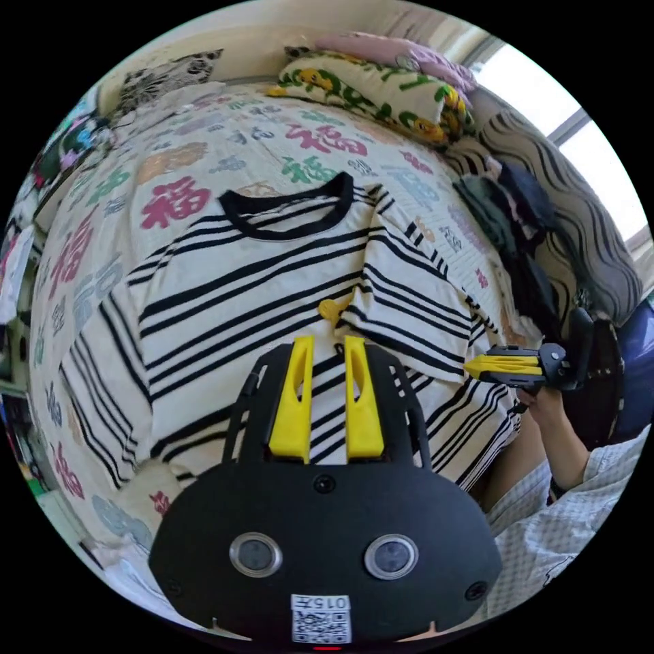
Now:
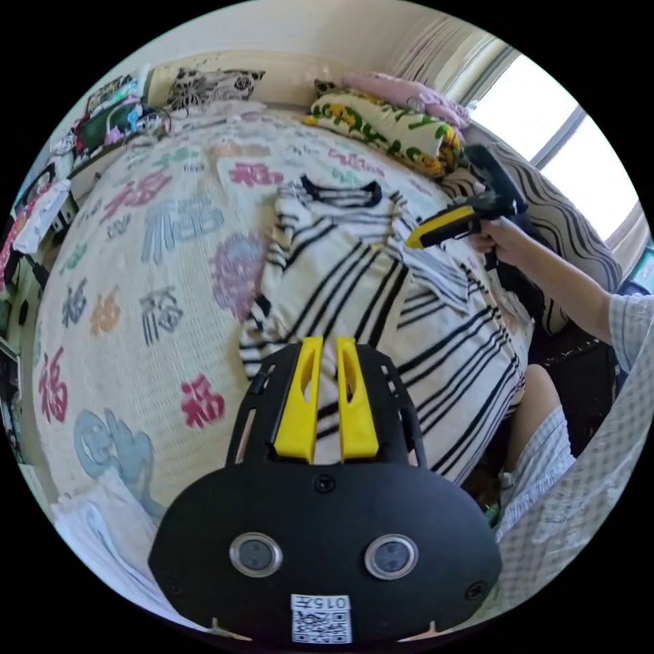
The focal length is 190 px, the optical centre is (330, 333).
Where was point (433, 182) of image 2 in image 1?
[434, 152]
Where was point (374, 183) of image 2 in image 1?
[343, 176]
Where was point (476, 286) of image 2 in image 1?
[482, 327]
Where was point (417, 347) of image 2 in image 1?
hidden
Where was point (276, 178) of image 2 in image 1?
[200, 198]
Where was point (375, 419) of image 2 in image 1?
on the gripper
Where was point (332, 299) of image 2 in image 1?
hidden
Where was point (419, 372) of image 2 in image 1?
hidden
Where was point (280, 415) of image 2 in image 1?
on the gripper
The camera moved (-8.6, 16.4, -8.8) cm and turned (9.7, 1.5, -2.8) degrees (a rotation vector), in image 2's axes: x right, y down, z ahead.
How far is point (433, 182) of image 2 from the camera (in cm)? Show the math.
In image 1: (434, 152)
Lens distortion: too large to triangulate
Estimated depth ≈ 80.2 cm
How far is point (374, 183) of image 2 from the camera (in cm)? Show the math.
In image 1: (343, 176)
Lens distortion: too large to triangulate
Estimated depth ≈ 38.8 cm
